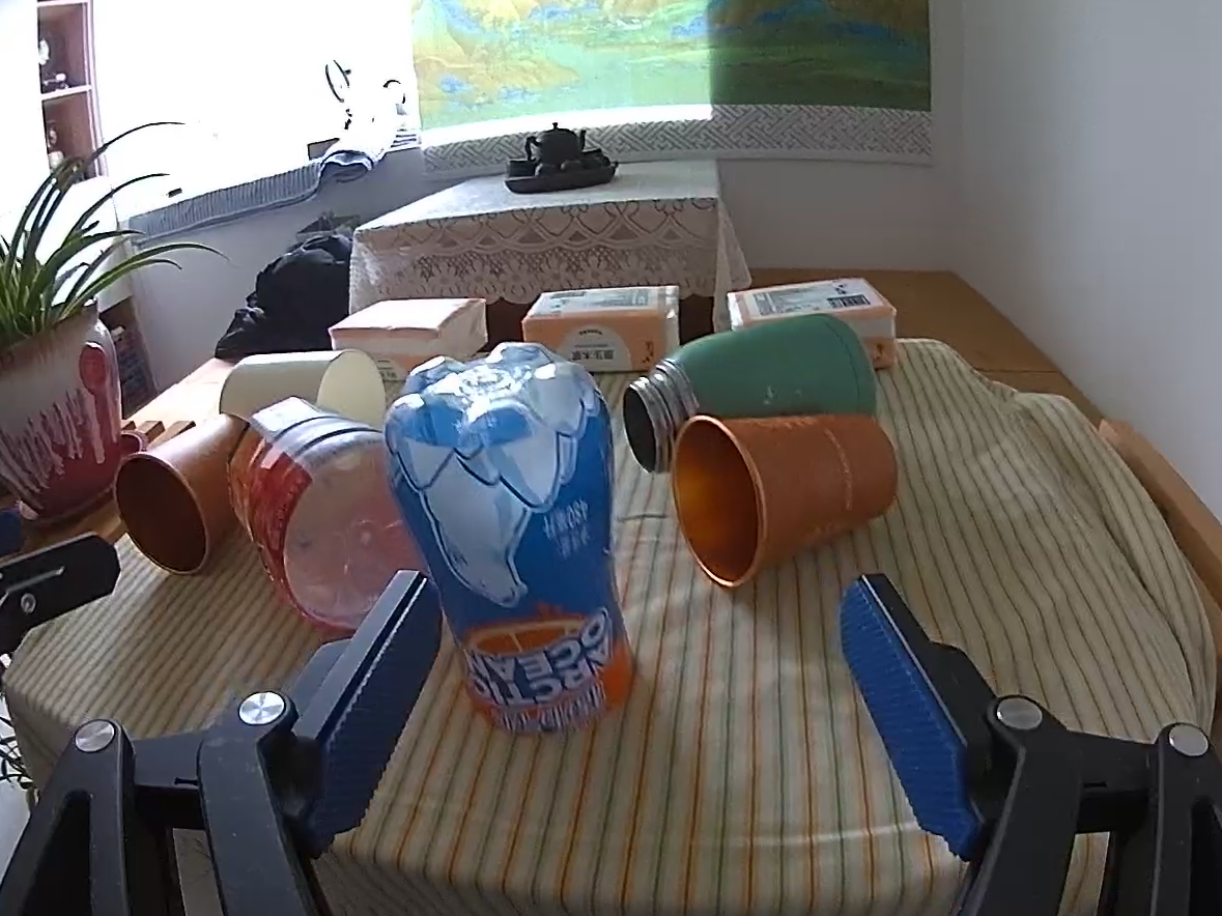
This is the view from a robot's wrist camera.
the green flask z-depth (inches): 12.2
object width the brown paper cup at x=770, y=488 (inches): 2.3
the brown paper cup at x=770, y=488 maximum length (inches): 4.0
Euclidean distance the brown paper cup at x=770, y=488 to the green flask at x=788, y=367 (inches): 3.6
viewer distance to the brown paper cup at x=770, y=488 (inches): 9.3
